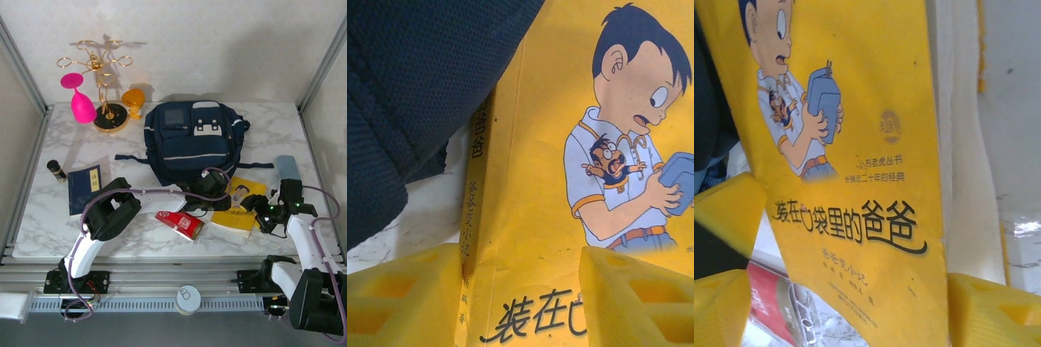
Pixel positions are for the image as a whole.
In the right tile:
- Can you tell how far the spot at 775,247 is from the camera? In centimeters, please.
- 21.5 cm
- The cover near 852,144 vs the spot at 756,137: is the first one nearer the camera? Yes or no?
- yes
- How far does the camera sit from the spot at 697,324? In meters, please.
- 0.060 m
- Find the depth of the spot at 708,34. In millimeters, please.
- 145 mm
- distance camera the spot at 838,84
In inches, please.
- 3.8 in
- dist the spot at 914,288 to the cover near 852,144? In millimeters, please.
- 55 mm
